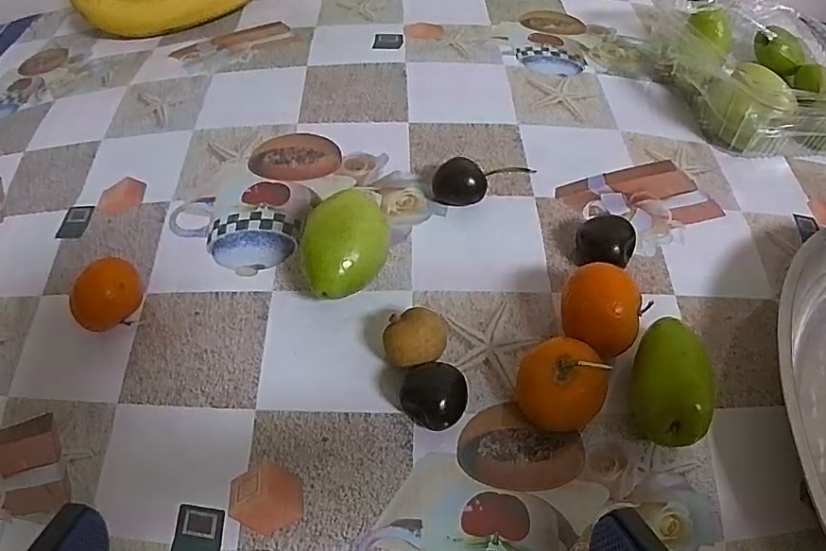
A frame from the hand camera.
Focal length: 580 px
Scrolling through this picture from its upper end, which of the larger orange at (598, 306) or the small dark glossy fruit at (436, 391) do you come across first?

the larger orange

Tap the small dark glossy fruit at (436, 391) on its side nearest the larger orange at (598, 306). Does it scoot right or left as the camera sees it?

left

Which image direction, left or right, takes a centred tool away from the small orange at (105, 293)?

right

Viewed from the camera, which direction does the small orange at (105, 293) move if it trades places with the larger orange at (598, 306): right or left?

right

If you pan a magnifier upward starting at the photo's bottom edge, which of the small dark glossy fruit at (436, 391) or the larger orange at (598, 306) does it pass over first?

the small dark glossy fruit

